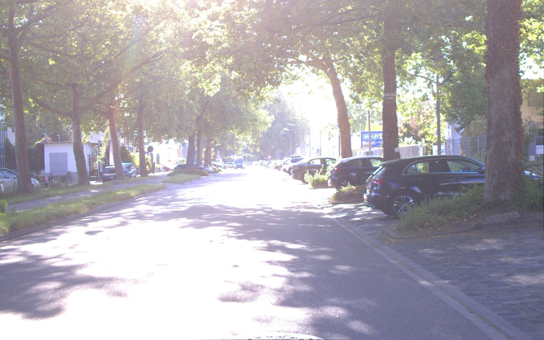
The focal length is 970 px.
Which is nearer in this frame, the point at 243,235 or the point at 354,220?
the point at 243,235

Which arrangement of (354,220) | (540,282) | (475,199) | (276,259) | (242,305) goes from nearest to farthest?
(242,305) → (540,282) → (276,259) → (475,199) → (354,220)

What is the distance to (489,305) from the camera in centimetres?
979

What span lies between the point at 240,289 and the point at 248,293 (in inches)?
10.0

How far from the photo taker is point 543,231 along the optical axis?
53.3ft

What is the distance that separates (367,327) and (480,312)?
150 cm

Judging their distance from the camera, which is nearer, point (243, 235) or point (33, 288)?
point (33, 288)

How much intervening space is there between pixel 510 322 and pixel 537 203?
30.1 feet

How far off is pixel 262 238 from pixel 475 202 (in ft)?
13.4

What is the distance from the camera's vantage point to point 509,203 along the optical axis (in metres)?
17.7

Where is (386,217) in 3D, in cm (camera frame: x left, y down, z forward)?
(-266, 115, 2219)

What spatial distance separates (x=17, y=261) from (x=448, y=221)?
758 cm

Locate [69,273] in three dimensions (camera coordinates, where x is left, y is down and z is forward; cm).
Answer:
(267, 141, 1291)

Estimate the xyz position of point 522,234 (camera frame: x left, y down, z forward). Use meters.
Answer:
(-4.19, 1.11, 16.11)

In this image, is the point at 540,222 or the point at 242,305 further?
the point at 540,222

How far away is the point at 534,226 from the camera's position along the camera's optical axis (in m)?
16.8

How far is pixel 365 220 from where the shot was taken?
2205cm

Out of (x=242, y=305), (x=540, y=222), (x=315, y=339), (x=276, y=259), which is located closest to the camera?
(x=315, y=339)

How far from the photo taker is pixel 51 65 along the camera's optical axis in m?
53.9

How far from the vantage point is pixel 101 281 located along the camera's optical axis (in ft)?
38.3

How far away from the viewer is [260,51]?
3441 cm

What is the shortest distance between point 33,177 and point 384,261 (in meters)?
30.8

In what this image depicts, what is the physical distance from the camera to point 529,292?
33.3 ft
